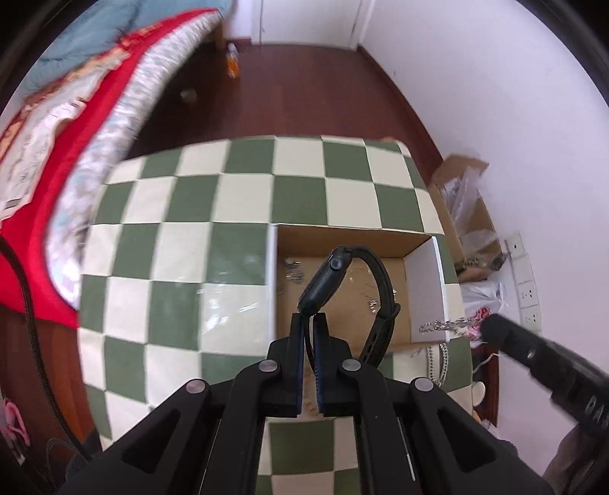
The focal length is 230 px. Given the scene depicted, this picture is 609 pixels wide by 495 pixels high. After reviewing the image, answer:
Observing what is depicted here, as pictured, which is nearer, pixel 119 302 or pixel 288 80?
pixel 119 302

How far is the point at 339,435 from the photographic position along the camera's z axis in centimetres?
20.8

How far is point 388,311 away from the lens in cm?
12.4

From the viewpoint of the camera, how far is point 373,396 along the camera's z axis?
6.2 cm

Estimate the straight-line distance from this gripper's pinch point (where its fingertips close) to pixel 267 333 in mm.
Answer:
125

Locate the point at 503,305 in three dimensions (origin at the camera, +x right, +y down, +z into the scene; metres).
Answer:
(0.586, 0.141, 0.500)

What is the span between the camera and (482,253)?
0.649 meters

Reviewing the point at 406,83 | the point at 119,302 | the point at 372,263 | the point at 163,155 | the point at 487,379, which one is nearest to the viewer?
the point at 372,263

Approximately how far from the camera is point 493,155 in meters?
0.595

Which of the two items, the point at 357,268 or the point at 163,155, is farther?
the point at 163,155

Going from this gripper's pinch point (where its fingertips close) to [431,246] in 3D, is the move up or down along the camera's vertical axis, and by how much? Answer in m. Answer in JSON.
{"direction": "up", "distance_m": 0.048}

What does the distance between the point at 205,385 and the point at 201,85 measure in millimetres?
1526

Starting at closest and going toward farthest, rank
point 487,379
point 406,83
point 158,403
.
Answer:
point 158,403 → point 487,379 → point 406,83

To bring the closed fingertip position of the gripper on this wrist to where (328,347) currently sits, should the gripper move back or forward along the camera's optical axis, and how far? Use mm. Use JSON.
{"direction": "back", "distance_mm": 37}

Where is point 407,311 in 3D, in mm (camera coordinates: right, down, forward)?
(126, 66, 267)

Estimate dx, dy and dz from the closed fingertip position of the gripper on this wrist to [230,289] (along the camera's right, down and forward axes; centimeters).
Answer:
(-8.3, 0.0, 11.9)

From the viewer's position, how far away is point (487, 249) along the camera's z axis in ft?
2.103

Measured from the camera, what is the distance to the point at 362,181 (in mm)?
324

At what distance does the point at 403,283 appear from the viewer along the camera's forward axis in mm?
277

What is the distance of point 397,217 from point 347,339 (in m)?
0.181

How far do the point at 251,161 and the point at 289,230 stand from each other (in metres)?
0.163

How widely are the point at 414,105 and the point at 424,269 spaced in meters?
1.256

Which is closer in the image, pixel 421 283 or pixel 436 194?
pixel 421 283

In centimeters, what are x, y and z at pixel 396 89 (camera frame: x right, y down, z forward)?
(57.0, -106.9, 111.5)

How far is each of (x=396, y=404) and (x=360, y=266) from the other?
220 mm

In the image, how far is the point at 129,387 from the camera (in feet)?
0.620

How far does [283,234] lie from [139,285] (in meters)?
0.193
